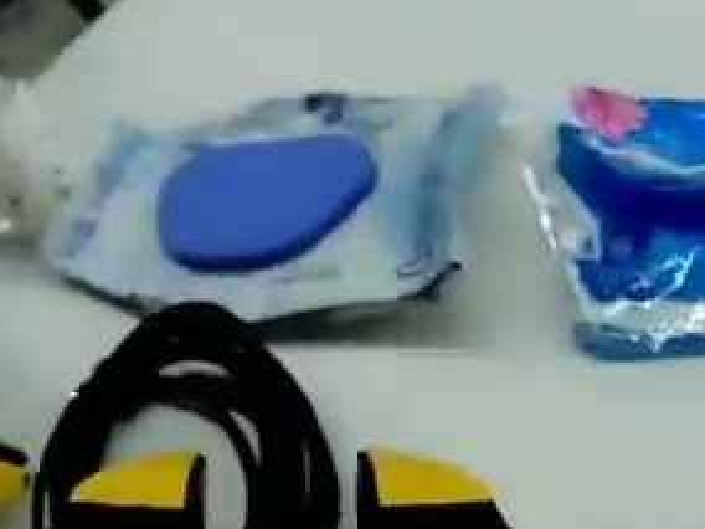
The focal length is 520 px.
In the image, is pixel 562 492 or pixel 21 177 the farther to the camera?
pixel 21 177

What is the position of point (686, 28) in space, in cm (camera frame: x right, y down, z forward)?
(17.5, -11.1, 20.8)

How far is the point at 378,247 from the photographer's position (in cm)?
17.3

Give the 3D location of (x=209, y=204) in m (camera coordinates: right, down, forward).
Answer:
(-0.061, -0.026, 0.221)

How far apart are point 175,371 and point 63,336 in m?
0.080

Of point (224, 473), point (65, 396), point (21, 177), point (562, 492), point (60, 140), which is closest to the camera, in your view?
point (562, 492)

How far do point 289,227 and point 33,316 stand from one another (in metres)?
0.148

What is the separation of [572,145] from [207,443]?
14.6cm

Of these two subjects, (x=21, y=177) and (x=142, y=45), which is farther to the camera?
(x=142, y=45)

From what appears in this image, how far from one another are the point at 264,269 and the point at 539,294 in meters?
0.099

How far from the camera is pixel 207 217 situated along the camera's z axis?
0.215 metres

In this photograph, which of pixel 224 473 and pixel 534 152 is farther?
pixel 534 152

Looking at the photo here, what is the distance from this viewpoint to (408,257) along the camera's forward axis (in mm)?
163

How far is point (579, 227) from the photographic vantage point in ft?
0.472

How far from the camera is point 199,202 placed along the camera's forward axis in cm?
22.4

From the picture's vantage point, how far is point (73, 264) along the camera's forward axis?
22.7 cm

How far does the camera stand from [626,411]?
4.91 inches

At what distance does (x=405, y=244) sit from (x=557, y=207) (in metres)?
0.049

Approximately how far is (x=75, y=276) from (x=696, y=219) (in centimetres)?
24.9

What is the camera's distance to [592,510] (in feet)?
0.368

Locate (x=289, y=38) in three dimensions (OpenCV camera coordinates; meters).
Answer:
(-0.039, -0.153, 0.332)

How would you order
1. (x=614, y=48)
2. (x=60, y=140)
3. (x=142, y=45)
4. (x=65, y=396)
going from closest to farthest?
(x=65, y=396) → (x=614, y=48) → (x=60, y=140) → (x=142, y=45)

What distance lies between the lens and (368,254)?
172mm
